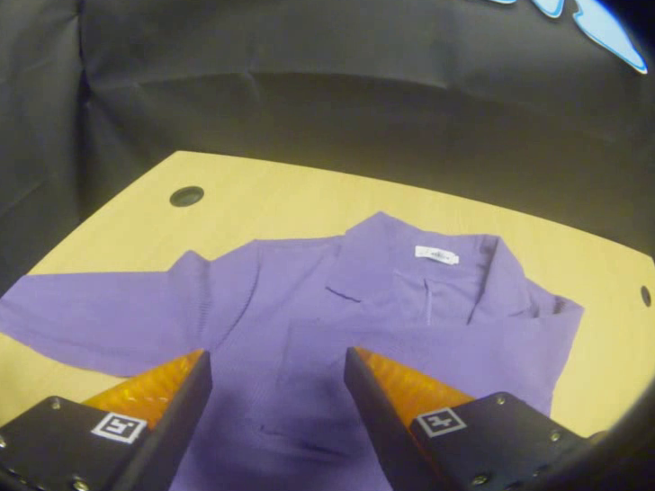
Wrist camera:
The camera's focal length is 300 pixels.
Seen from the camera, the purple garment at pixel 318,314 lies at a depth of 266 mm.
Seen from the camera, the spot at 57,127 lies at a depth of 426 mm.
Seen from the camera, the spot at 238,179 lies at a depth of 453 mm.
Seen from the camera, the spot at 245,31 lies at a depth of 319 mm.
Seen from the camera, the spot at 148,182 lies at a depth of 438 mm.
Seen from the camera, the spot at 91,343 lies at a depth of 205 mm.
